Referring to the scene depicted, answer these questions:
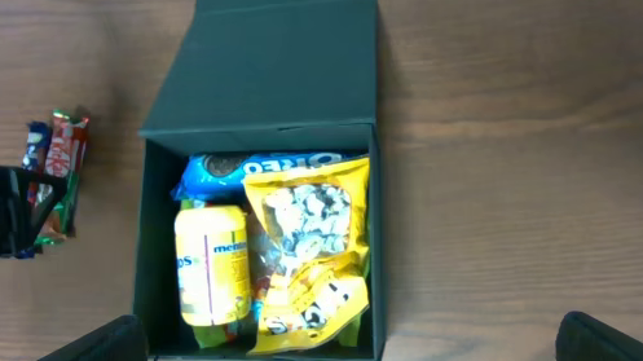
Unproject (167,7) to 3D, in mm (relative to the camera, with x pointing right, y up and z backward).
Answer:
(-172, 195, -487)

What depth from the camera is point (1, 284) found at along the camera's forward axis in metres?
0.455

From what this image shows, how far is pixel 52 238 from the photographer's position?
1.417ft

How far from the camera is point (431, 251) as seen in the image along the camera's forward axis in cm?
37.8

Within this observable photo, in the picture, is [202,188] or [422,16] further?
[422,16]

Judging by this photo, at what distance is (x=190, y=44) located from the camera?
442 mm

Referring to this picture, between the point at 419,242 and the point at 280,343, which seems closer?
the point at 280,343

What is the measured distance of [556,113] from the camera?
381 mm

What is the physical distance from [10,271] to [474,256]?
1.554 feet

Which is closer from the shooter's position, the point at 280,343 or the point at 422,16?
the point at 280,343

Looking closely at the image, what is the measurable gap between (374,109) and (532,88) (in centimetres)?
17.2

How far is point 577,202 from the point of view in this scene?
1.186 ft

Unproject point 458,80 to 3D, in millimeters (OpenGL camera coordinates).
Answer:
(135, 97, -406)

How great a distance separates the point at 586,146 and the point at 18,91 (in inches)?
23.95

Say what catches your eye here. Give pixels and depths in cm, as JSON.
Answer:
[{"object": "container", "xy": [274, 71], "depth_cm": 39.0}]

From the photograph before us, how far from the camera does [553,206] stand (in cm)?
36.5

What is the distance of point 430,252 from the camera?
377mm

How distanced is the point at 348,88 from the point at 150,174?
0.604 ft
